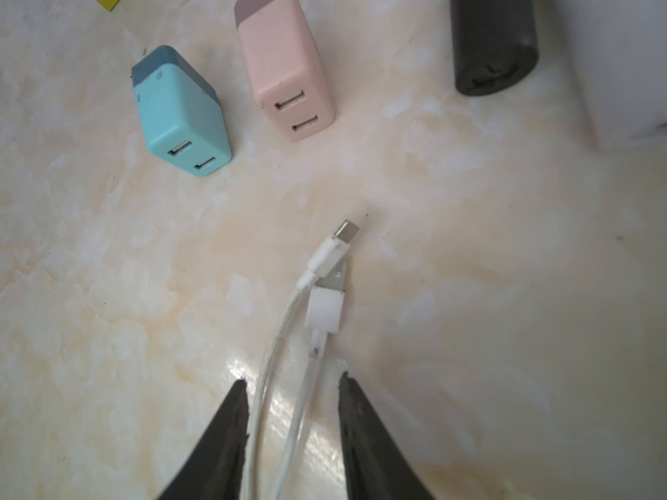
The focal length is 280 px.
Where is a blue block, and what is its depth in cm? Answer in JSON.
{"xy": [179, 110], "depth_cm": 12.2}
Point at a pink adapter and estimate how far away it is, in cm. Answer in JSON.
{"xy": [279, 51], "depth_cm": 10.4}
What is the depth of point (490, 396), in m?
0.097
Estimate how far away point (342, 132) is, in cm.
13.2
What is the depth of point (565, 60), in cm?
10.3
